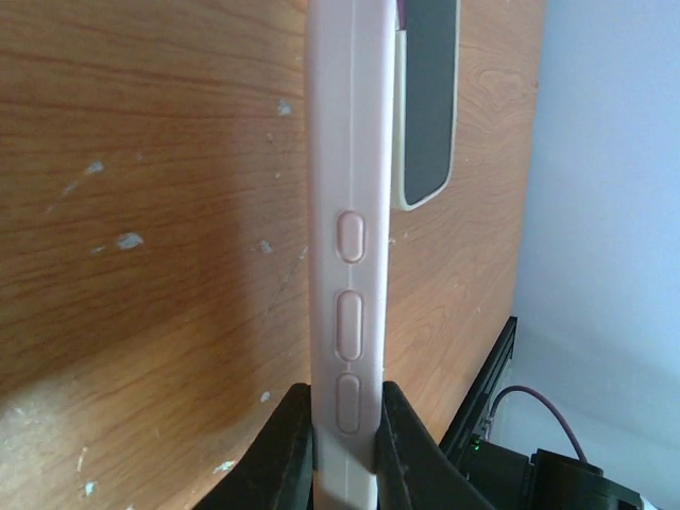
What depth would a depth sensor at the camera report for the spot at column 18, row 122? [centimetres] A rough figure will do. The estimated depth of the spot at column 18, row 122 from the camera is 8 centimetres.
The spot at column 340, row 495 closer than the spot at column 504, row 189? Yes
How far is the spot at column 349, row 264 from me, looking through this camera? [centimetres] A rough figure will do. From the viewpoint of this photo, the spot at column 349, row 264 is 7 centimetres away.
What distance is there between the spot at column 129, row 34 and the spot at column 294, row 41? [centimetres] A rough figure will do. Straight-line distance, the spot at column 129, row 34 to the spot at column 294, row 41: 6 centimetres.
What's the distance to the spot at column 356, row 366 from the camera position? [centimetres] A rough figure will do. The spot at column 356, row 366 lies at roughly 7 centimetres from the camera.
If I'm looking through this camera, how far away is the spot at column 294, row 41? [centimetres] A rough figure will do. From the viewpoint of this photo, the spot at column 294, row 41 is 14 centimetres away.
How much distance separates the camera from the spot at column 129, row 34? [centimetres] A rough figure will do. The camera sees the spot at column 129, row 34 at a depth of 9 centimetres.
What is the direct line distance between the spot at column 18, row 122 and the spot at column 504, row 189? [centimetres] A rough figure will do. The 3D distance between the spot at column 18, row 122 and the spot at column 504, row 189 comes to 46 centimetres.
